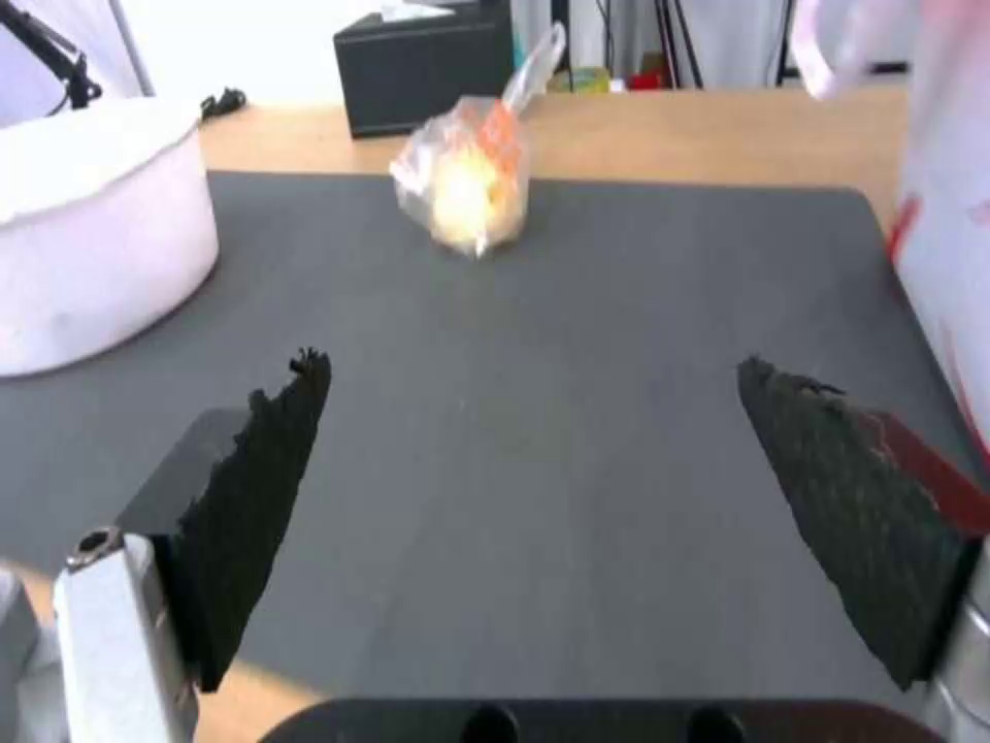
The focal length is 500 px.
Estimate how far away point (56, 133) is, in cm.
43.0
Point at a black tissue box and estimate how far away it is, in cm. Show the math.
Location: (407, 70)
Edge pixels: (342, 79), (513, 57)
Span in the image = sqrt((513 - 342)^2 + (79 - 57)^2) = 172 px
Actual span ≈ 21.1 cm
Depth = focal length * actual span / span in the image = 500 * 21.1 / 172 = 61.3 cm
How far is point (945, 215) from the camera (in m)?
0.209
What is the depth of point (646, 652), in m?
0.176
